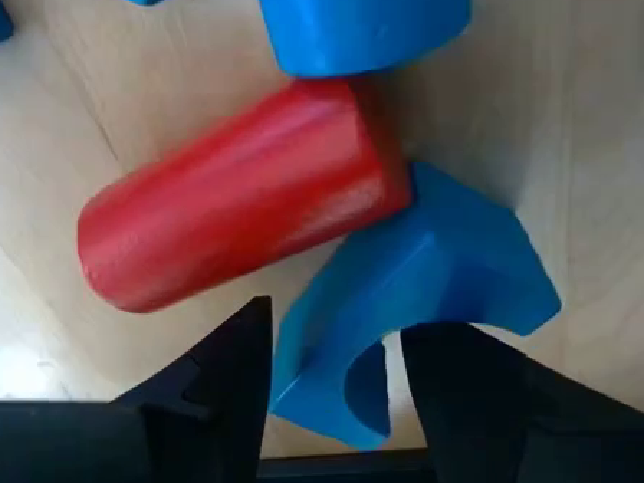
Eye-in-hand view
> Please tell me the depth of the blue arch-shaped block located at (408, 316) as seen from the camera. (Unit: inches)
About 3.5 inches.
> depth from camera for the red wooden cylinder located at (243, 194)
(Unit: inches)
About 3.0 inches.
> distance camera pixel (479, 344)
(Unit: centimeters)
About 8.1 centimeters.
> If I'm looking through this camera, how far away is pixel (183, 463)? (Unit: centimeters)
About 4.6 centimeters.
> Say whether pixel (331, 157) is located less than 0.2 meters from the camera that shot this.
Yes.
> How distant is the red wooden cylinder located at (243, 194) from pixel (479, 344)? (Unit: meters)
About 0.047 meters.
